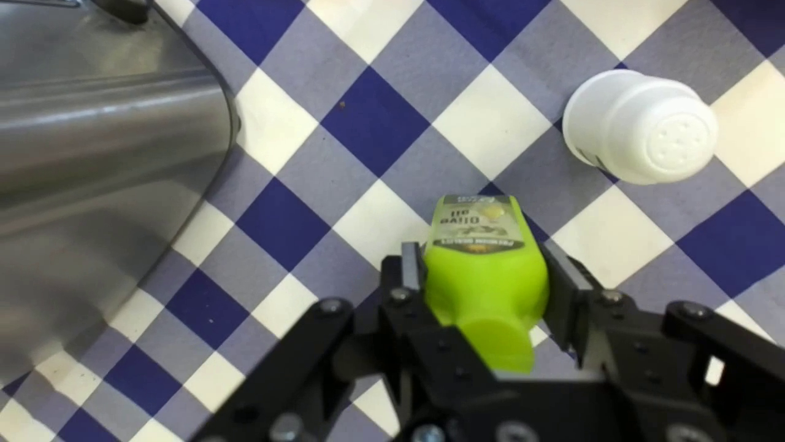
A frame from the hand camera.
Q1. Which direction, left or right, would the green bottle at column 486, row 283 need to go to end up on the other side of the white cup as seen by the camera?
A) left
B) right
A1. B

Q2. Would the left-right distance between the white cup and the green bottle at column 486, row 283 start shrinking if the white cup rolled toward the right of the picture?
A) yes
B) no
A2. B

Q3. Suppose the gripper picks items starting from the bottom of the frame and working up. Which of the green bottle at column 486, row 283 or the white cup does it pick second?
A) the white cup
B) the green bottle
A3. A

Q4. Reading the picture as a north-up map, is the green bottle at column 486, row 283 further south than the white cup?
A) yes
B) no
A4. A

